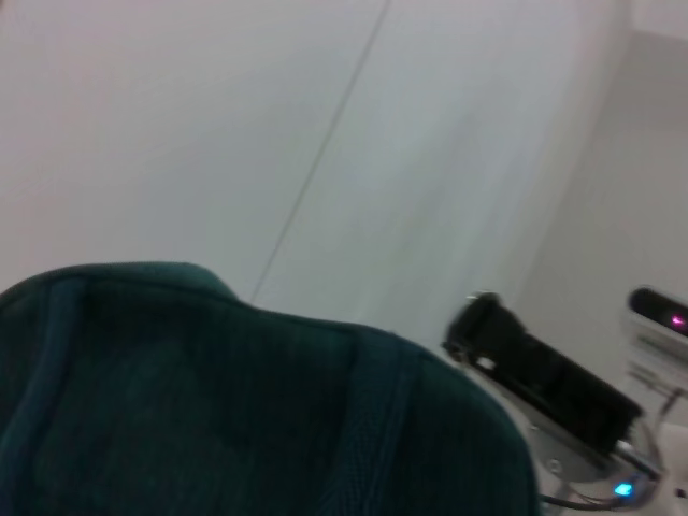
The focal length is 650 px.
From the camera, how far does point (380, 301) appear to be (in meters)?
0.955

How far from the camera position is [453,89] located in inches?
35.02

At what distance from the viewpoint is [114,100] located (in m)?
0.475

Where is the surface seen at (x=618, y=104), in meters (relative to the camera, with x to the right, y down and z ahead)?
(0.655, -0.364, 1.539)

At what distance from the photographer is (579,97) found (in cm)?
135.3

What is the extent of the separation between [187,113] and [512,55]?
2.105 ft

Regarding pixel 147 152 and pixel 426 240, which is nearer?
pixel 147 152

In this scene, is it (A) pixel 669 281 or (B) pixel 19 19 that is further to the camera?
(A) pixel 669 281

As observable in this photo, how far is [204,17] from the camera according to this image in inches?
20.20

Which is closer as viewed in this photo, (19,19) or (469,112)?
(19,19)

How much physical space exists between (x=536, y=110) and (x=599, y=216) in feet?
1.482

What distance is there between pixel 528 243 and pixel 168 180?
1067 mm

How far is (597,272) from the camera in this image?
1496mm

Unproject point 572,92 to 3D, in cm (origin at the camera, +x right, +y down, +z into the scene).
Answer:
(46.4, -33.2, 130.5)

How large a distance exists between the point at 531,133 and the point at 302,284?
0.638 metres

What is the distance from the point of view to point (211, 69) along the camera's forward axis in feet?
1.758

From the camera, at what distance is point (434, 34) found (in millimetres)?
804
